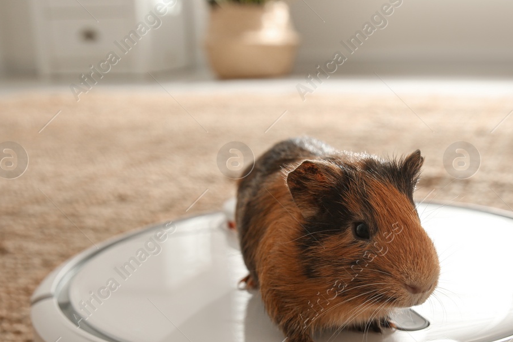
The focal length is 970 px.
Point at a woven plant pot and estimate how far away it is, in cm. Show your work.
Pixel: (251, 41)
Edges: (205, 41), (297, 39)
Span in the image = sqrt((297 - 205)**2 + (41 - 39)**2) = 92 px
Physical span ~ 25.0 cm
Distance from the camera = focal length * physical span / span in the image = 970 * 25.0 / 92 = 263.6 cm
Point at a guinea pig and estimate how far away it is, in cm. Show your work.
Pixel: (332, 240)
Edges: (287, 139), (375, 331)
Span in the image = sqrt((375 - 287)**2 + (331 - 139)**2) = 211 px
Physical span ~ 11.2 cm
Distance from the camera = focal length * physical span / span in the image = 970 * 11.2 / 211 = 51.5 cm
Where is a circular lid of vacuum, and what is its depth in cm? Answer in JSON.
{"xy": [238, 329], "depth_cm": 56.4}
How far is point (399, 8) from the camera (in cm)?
280.9
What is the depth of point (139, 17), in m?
2.639
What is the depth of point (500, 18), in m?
2.756
